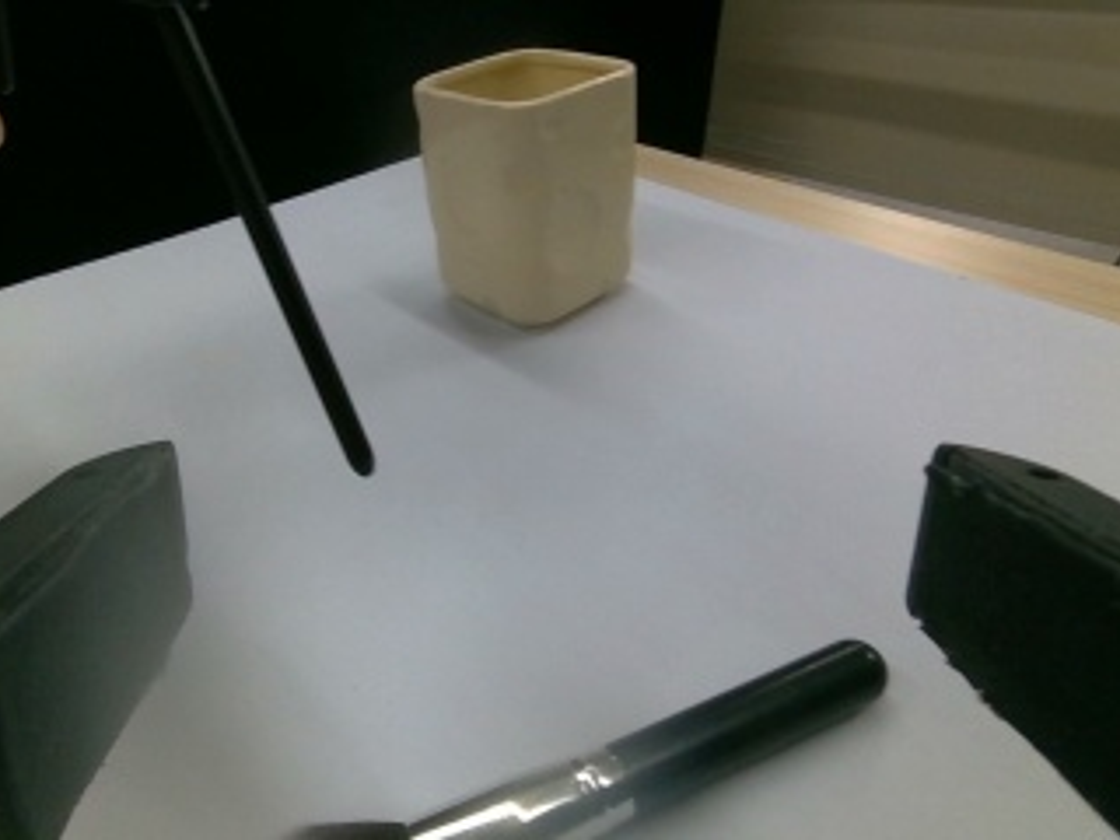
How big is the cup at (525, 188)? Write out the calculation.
True size ≈ 13.8 cm
Opposite edges: (525, 50), (525, 323)
Size in pixels = 323 - 50 = 273 px
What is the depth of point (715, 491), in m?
0.269
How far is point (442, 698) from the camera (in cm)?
21.5
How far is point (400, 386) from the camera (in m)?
0.345
